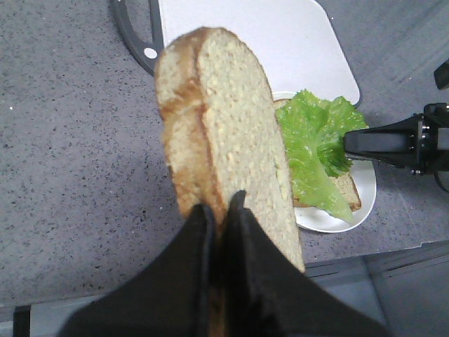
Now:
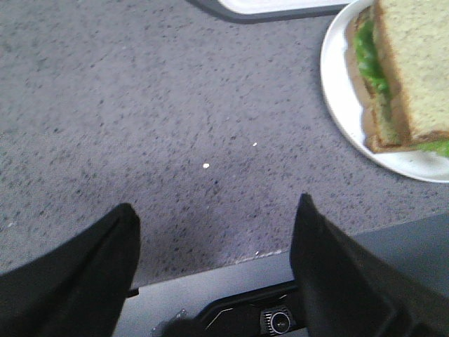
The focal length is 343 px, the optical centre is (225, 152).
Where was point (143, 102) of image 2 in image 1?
[93, 135]
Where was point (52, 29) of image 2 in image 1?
[24, 64]
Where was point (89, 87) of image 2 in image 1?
[47, 115]
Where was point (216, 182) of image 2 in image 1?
[146, 209]
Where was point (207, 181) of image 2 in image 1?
[138, 207]
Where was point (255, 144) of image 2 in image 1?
hidden
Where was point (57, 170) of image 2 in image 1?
[1, 178]
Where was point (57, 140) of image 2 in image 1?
[7, 152]
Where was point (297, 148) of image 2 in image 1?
hidden
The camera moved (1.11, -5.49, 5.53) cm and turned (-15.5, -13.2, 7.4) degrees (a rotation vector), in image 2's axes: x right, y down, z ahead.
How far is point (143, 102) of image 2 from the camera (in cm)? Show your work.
Match in image 1: (93, 135)
Lens distortion: small
Corrected for the turn = (93, 135) rotated by (15.5, 13.2, -7.4) degrees = (167, 54)
Shift in y = 54 - 102 = -48 px
Pixels from centre = 54 - 152 = -98 px
Depth = (focal length · move down - pixels from centre · move ahead) / shift = (343 · (-5.49) - (-98) · 5.53) / (-48) = (-1883.07 - (-541.94)) / (-48) = -1341.13 / (-48) = 27.9 cm
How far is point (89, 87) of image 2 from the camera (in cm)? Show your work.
Match in image 1: (47, 115)
Lens distortion: small
Corrected for the turn = (47, 115) rotated by (15.5, 13.2, -7.4) degrees = (122, 42)
Shift in y = 42 - 87 = -45 px
Pixels from centre = 42 - 152 = -110 px
Depth = (focal length · move down - pixels from centre · move ahead) / shift = (343 · (-5.49) - (-110) · 5.53) / (-45) = (-1883.07 - (-608.3)) / (-45) = -1274.77 / (-45) = 28.3 cm
